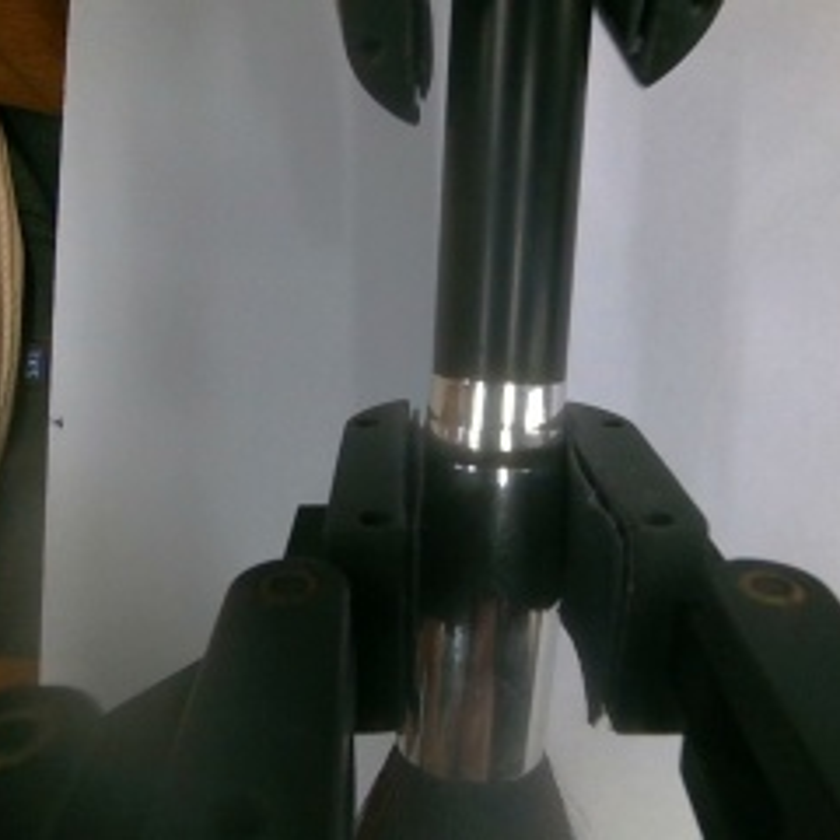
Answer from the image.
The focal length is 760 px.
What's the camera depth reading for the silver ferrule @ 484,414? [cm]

7.6 cm

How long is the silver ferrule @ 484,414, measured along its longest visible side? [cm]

1.3 cm

